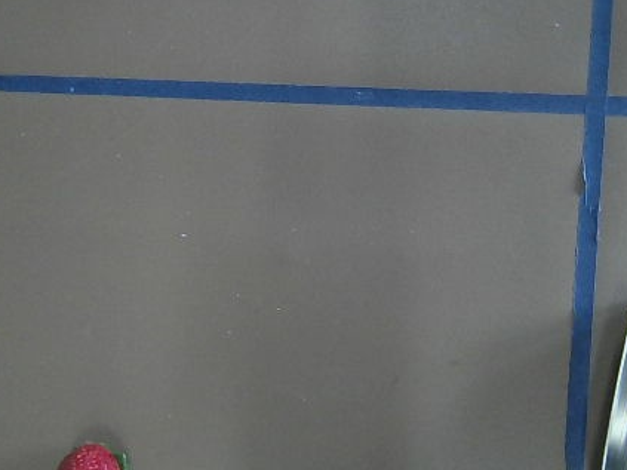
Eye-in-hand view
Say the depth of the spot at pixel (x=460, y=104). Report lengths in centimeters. About 36.0 centimeters.
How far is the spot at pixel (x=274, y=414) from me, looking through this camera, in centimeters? About 36.5 centimeters.
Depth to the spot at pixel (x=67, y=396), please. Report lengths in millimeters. About 384 millimeters.
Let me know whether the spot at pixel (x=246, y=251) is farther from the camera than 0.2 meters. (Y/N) Y.
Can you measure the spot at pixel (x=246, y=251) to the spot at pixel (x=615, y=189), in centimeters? About 19.5 centimeters.
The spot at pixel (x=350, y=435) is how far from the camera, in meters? About 0.357 meters.
